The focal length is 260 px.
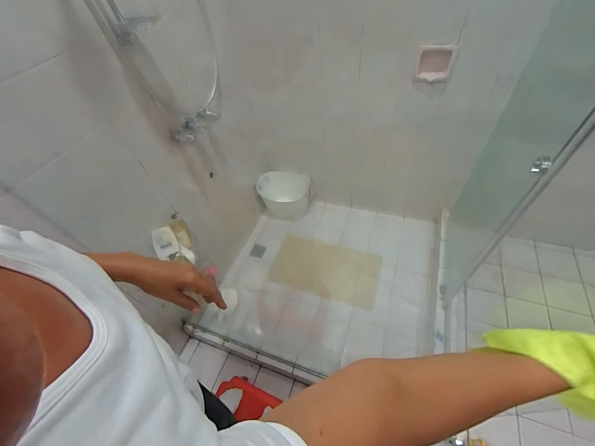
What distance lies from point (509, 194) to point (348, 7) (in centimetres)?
138.5

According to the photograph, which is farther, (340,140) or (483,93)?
(340,140)

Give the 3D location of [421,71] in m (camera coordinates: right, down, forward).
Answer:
(0.608, -0.742, 1.282)

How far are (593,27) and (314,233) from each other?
167.3 centimetres

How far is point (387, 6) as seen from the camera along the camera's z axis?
117.1 cm

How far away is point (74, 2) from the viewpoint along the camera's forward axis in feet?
2.497

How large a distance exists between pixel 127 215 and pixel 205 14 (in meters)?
0.970

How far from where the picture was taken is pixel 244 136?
6.063 feet

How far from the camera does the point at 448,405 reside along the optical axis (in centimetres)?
26.5

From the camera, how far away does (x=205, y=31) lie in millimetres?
1224

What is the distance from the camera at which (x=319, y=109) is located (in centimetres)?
169.0

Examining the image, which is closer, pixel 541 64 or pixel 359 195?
pixel 541 64

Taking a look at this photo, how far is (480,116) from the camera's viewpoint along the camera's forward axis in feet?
4.592

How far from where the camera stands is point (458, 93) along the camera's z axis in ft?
4.482

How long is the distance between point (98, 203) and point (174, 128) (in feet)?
1.487

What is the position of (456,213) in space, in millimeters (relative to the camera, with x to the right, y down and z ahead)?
(1106, -68, 1830)

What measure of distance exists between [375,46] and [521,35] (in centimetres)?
59.2

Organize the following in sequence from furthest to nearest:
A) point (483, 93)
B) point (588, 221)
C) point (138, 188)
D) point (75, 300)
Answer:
point (588, 221) → point (483, 93) → point (138, 188) → point (75, 300)

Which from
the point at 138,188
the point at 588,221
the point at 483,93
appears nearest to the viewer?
the point at 138,188

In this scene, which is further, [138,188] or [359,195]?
[359,195]

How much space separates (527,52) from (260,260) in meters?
1.829

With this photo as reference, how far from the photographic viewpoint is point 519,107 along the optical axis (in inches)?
50.15

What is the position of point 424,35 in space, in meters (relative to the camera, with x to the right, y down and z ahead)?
(0.578, -0.857, 1.198)
